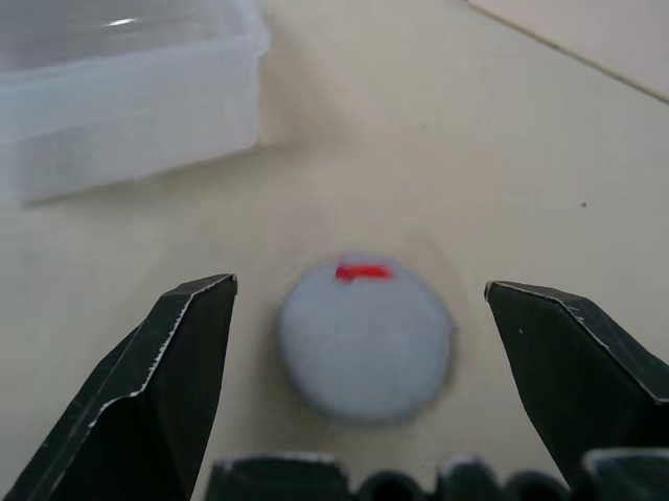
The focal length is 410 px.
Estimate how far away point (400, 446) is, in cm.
10.1
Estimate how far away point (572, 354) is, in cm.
7.0
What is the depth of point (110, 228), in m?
0.143
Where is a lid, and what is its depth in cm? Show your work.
Position in the image: (365, 339)
Edges: (277, 333), (453, 343)
Span in pixels = sqrt((453 - 277)^2 + (343 - 333)^2) = 176 px
Actual span: about 5.0 cm
Depth = focal length * actual span / span in pixels = 410 * 5.0 / 176 = 11.6 cm
